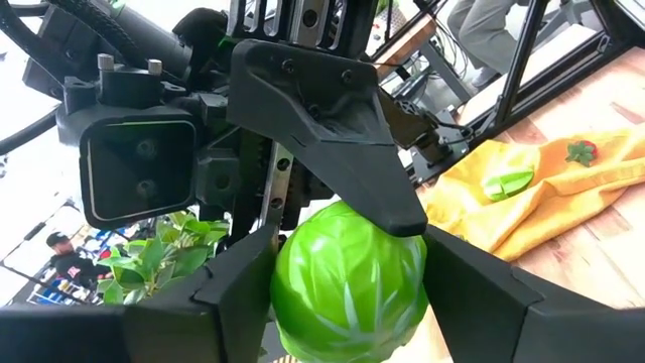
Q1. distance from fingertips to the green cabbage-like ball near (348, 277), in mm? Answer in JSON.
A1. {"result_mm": 29}

